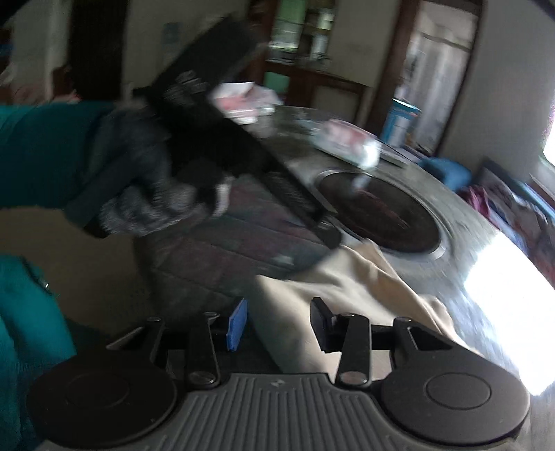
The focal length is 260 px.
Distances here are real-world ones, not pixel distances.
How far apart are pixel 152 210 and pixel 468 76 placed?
7.500 feet

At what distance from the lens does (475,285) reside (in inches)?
11.31

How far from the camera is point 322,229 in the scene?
0.18m

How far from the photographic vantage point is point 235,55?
12.2 cm

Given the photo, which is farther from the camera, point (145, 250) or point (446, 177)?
point (446, 177)

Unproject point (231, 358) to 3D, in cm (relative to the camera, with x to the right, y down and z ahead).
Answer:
(-3.4, 8.5, 17.0)

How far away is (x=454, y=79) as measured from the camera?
8.967ft

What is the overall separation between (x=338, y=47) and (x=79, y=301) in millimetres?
3028

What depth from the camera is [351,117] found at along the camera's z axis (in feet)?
7.70

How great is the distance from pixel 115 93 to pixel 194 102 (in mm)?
4505

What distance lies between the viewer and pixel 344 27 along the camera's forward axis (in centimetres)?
197.3

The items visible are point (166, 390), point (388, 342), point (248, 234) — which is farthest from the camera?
point (248, 234)

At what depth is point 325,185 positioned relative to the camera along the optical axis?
40.8cm

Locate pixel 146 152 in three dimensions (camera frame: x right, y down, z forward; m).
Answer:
(-0.085, -0.057, 0.144)

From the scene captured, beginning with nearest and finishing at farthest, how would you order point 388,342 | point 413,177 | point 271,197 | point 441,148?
point 388,342, point 271,197, point 413,177, point 441,148

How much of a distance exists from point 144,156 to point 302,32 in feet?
11.78

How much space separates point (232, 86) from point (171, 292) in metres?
0.46

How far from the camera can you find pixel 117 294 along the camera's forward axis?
18.8 cm

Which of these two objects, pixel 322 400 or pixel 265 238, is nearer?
pixel 322 400

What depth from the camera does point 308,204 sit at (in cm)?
16.7

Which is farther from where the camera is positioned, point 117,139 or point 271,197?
point 271,197

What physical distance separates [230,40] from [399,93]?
12.905 feet

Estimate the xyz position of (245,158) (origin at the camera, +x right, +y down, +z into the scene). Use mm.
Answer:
(-20, -50, 150)
